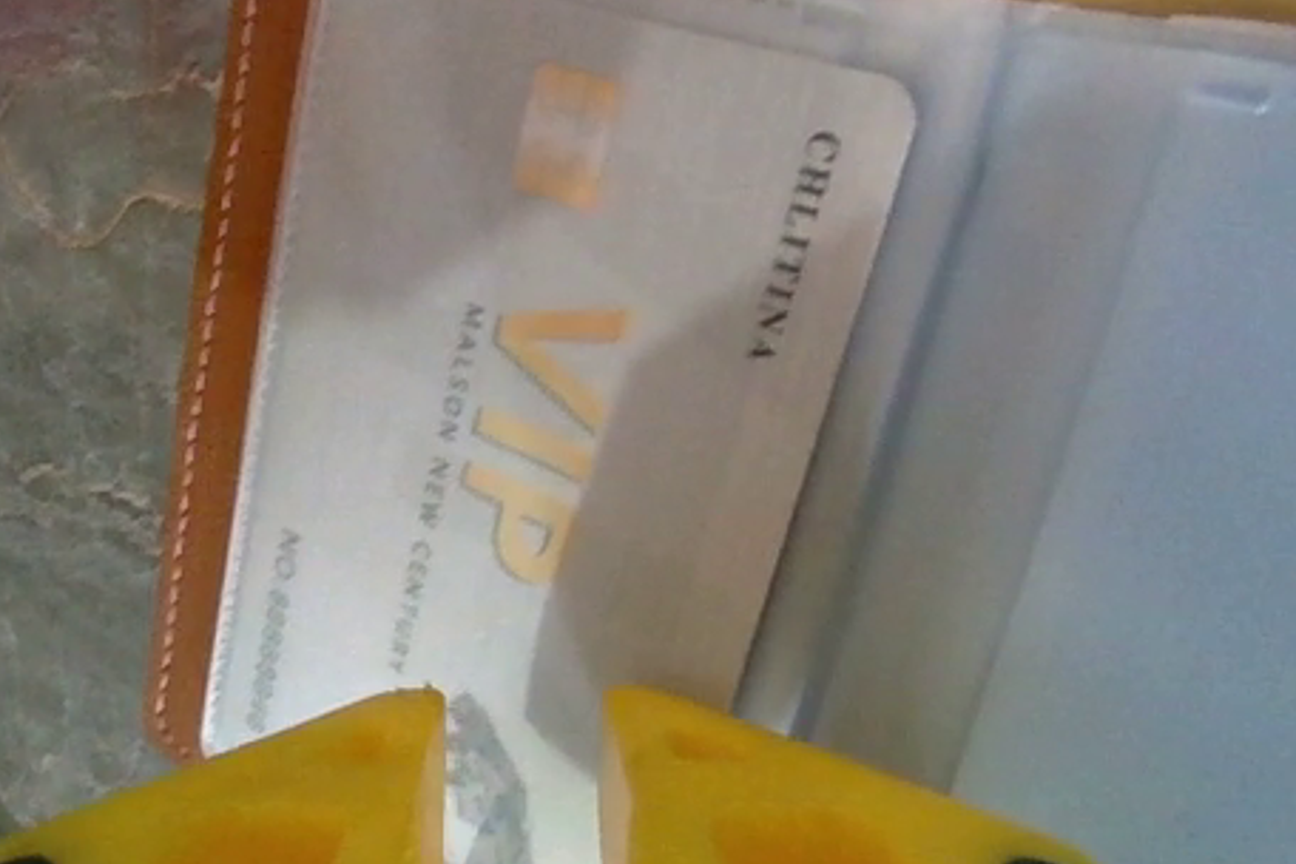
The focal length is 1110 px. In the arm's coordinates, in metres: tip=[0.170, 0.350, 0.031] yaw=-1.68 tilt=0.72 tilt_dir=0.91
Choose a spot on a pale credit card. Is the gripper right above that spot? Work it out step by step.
Pale credit card: at (584, 220)
Spot straight below the gripper: (573, 712)
Gap right in the image ≈ 0.001 m
Gap up in the image ≈ 0.044 m
Image right, in the arm's axes = (cos(yaw), sin(yaw)) = (cos(-1.68), sin(-1.68)) = (-0.109, -0.994)
Image up, in the arm's axes = (-sin(yaw), cos(yaw)) = (0.994, -0.109)
Move = gap right · image right + gap up · image up = 0.001 · (-0.109, -0.994) + 0.044 · (0.994, -0.109) = (0.044, -0.006) m
Goal = tip + move = (0.170, 0.350) + (0.044, -0.006) = (0.214, 0.344) m
Length of the move = √(0.044² + (-0.006)²) = 0.044 m
Lined up (within 0.02 m)? 0.044 ≥ 0.02, so no
